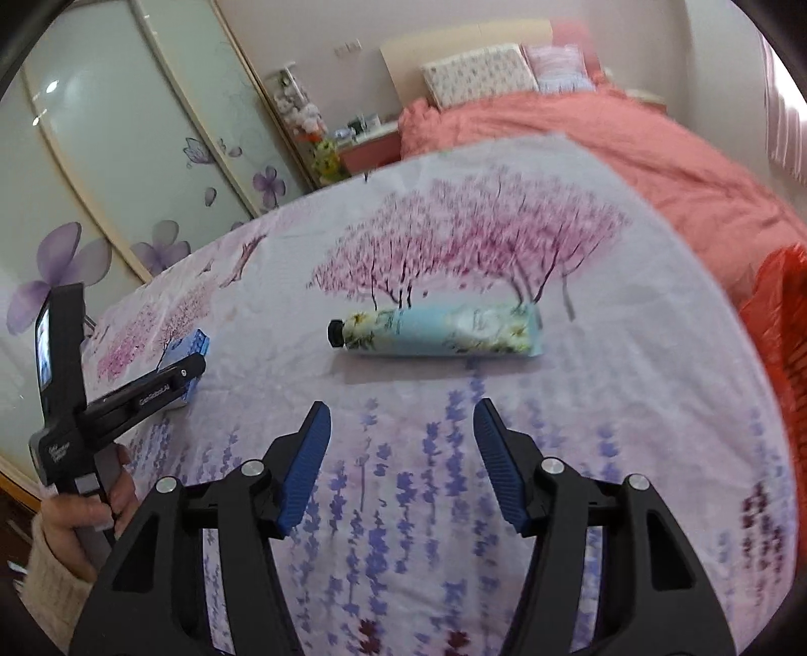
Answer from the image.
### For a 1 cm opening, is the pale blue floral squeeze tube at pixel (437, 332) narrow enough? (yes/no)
no

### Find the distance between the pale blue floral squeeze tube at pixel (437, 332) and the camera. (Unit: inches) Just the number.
5.8

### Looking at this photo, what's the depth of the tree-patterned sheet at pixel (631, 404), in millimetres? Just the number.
107

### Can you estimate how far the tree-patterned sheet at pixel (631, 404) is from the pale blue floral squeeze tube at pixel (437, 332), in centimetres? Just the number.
9.9

